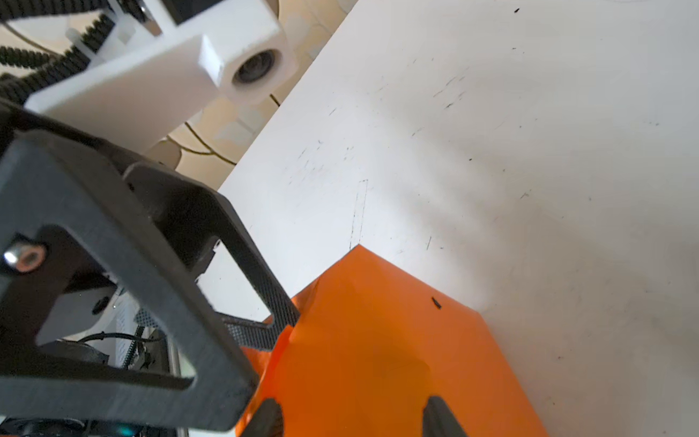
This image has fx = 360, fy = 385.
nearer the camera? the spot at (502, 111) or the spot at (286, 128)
spot at (502, 111)
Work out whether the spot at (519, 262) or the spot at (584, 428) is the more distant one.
spot at (519, 262)
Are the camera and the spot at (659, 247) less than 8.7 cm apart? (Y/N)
N.
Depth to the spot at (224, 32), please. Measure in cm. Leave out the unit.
12.8
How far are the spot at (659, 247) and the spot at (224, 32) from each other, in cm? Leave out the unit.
24.6
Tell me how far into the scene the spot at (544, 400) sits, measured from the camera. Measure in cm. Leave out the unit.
20.8
